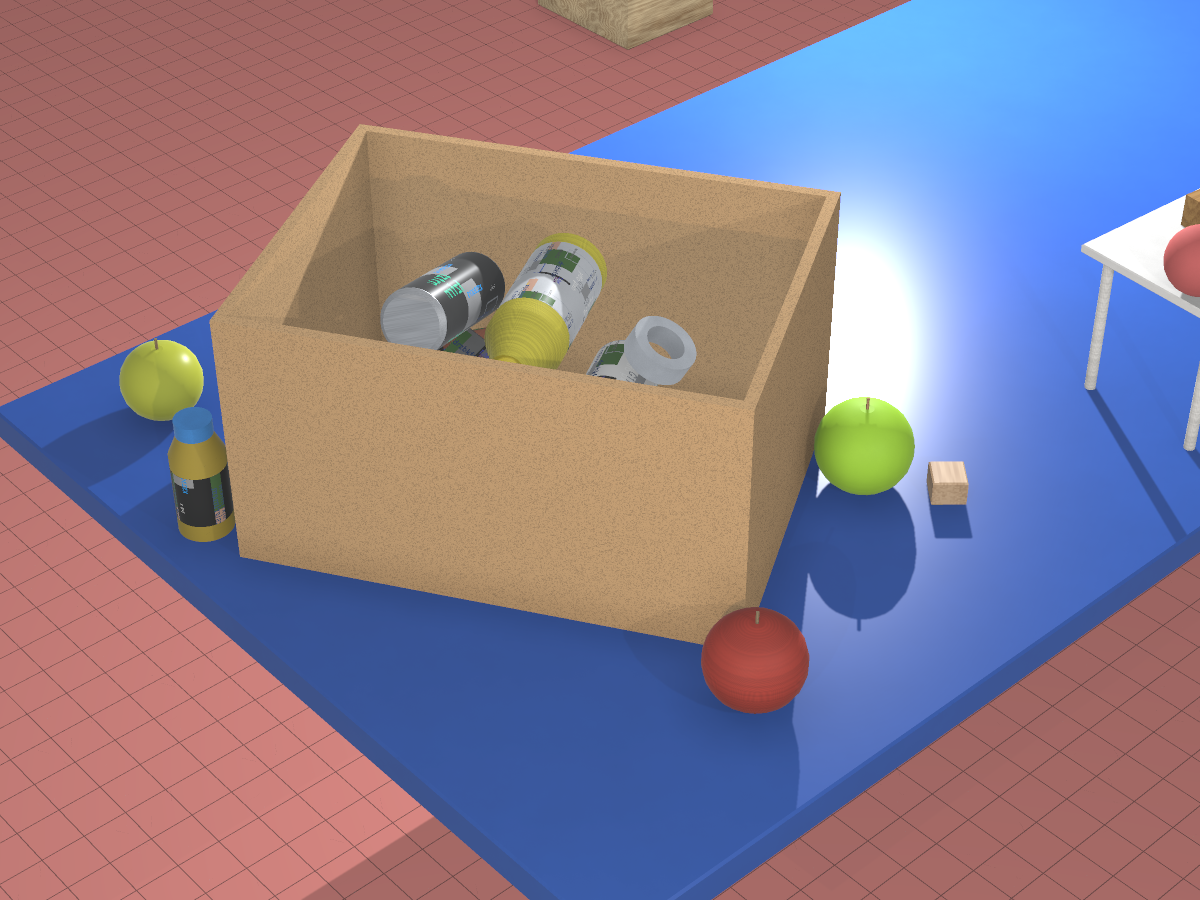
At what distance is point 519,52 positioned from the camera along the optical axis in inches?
162.92

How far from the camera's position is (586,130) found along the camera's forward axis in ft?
12.81

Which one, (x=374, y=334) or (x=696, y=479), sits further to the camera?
(x=374, y=334)

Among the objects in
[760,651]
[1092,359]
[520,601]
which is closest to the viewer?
[760,651]

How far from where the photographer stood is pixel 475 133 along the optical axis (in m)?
3.90

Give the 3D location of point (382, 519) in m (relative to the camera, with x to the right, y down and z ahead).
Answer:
(-0.162, 0.052, 1.676)

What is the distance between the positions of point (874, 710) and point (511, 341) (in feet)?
1.25

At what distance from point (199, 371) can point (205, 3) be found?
2595 mm

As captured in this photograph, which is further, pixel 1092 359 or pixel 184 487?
pixel 1092 359

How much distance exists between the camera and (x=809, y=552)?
1744mm

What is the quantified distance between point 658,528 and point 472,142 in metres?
0.40

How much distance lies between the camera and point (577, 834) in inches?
59.42

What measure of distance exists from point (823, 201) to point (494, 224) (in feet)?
0.92

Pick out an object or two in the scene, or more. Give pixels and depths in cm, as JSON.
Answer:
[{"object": "block", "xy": [947, 483], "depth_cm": 177.7}]

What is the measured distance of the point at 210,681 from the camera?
2794 millimetres

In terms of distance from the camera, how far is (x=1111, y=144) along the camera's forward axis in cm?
225.1

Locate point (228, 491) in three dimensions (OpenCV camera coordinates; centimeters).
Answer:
(-28.9, 3.2, 174.7)

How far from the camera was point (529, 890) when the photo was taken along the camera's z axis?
1.49 meters
